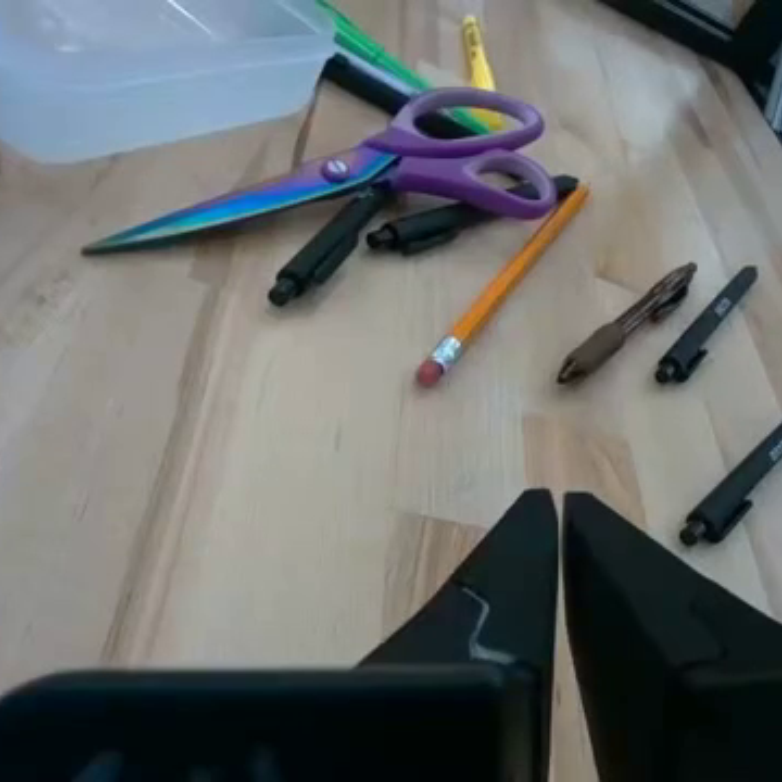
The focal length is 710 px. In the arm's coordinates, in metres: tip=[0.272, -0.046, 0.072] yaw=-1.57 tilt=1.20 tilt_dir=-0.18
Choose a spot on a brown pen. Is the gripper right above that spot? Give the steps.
Brown pen: at (665, 296)
Spot straight below the gripper: (396, 707)
Gap right in the picture ≈ 0.098 m
Gap up in the picture ≈ 0.195 m
Picture right, in the arm's axes = (cos(yaw), sin(yaw)) = (cos(-1.57), sin(-1.57)) = (0.001, -1.000)
Picture up, in the arm's axes = (-sin(yaw), cos(yaw)) = (1.000, 0.001)
Move = gap right × picture right + gap up × picture up = 0.098 × (0.001, -1.000) + 0.195 × (1.000, 0.001) = (0.195, -0.098) m
New position = tip + move = (0.272, -0.046) + (0.195, -0.098) = (0.467, -0.144) m
Distance to move = √(0.195² + (-0.098)²) = 0.218 m
Lined up (within 0.02 m)? 0.218 ≥ 0.02, so no
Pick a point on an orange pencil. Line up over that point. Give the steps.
Orange pencil: at (448, 350)
Spot straight below the gripper: (396, 707)
Gap right in the picture ≈ 0.000 m
Gap up in the picture ≈ 0.112 m
Picture right, in the arm's axes = (cos(yaw), sin(yaw)) = (cos(-1.57), sin(-1.57)) = (0.001, -1.000)
Picture up, in the arm's axes = (-sin(yaw), cos(yaw)) = (1.000, 0.001)
Move = gap right × picture right + gap up × picture up = 0.000 × (0.001, -1.000) + 0.112 × (1.000, 0.001) = (0.112, 0.000) m
New position = tip + move = (0.272, -0.046) + (0.112, 0.000) = (0.384, -0.046) m
Distance to move = √(0.112² + 0.000²) = 0.112 m
Already lined up (within 0.02 m)? 0.112 ≥ 0.02, so no
